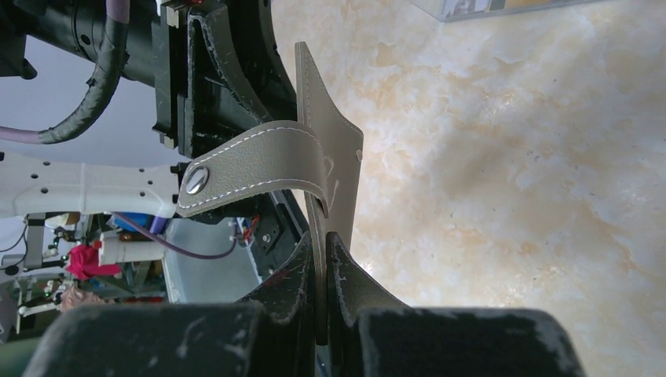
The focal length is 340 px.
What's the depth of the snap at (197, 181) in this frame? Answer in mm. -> Looks like 99 millimeters.
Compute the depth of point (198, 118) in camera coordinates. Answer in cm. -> Close to 21.1 centimeters.
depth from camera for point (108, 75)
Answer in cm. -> I'd estimate 16.2 centimeters.
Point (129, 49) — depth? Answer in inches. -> 7.8 inches or so.
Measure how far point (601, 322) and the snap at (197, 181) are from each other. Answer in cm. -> It's about 28.0 centimeters.
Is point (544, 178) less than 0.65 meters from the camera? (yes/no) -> Yes
